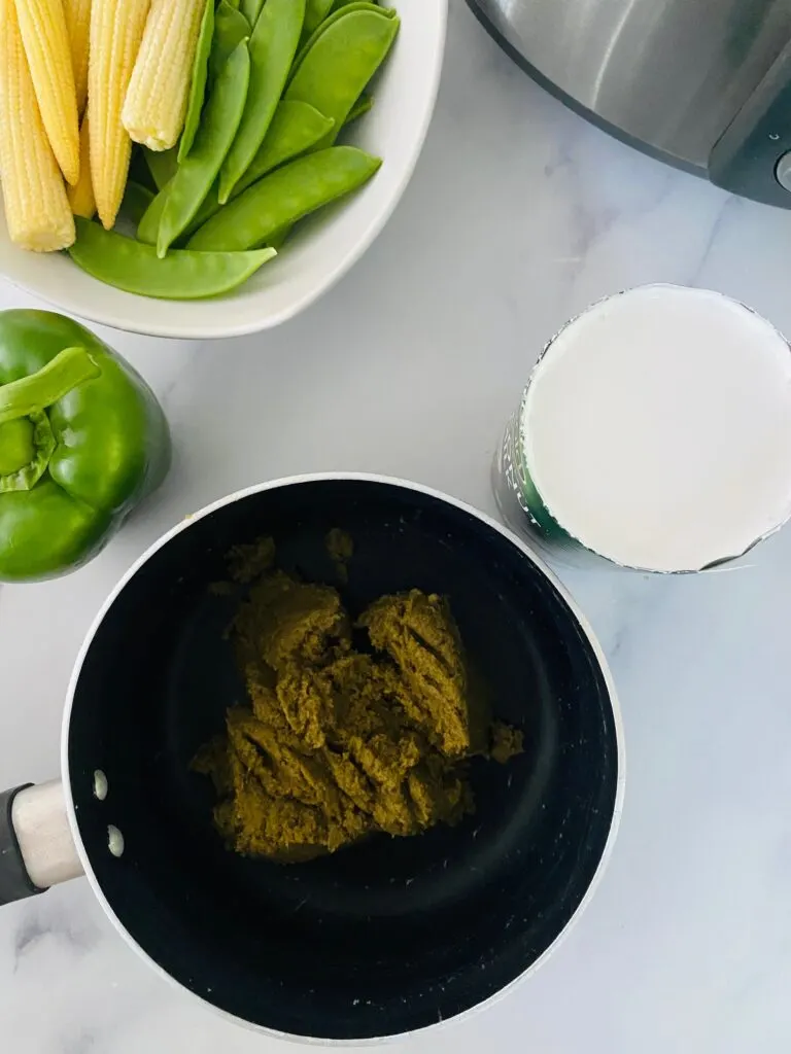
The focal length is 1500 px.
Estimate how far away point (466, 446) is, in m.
0.476
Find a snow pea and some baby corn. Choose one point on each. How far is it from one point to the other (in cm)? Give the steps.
Snow pea: pixel (206, 149), depth ≈ 43.6 cm
Baby corn: pixel (84, 180), depth ≈ 44.0 cm
Gap in the image plane ≈ 3.7 cm
Depth gap = 44.0 - 43.6 = 0.4 cm
Total distance = √(gap in the image plane² + depth gap²) = √(3.7² + 0.4²) = 3.7 cm
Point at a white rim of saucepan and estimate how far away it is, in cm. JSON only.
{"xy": [529, 557], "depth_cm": 41.4}
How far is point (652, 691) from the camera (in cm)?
47.3
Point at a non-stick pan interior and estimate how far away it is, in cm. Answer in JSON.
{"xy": [377, 888], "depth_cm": 47.4}
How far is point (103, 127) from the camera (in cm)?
43.2
